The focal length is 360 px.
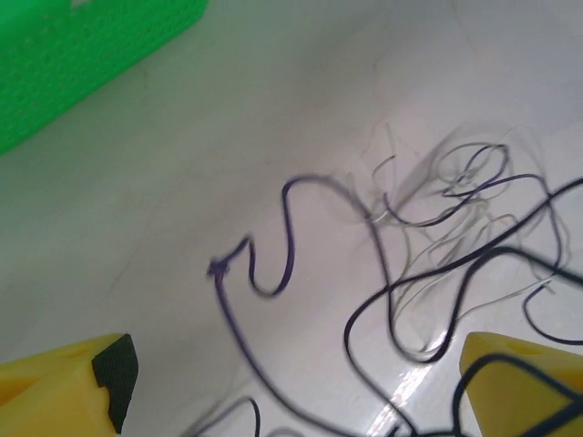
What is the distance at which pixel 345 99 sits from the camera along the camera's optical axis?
0.832ft

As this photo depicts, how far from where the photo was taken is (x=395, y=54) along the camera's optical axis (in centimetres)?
28.0

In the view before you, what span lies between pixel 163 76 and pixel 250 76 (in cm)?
5.7

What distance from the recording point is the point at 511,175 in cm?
26.4

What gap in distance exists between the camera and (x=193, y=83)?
23.0cm

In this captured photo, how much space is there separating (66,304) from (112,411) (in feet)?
0.368

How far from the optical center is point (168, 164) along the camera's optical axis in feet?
0.685

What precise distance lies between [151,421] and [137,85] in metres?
0.189

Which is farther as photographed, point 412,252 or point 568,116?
point 568,116

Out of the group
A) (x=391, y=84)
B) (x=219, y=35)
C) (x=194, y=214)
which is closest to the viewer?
(x=194, y=214)

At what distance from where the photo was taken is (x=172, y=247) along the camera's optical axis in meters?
0.194

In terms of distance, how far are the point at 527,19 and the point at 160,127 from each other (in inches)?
13.74

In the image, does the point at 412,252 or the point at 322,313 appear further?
the point at 412,252

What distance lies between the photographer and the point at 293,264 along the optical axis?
20.5 cm

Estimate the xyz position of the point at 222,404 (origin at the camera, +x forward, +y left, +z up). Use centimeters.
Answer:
(17.4, 3.4, -9.1)

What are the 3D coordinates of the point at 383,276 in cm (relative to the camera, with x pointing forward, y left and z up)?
(21.5, -5.5, -3.5)

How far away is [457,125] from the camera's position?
0.269 meters

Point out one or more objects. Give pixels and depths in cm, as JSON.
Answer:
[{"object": "bench", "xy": [274, 109], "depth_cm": 23.7}]
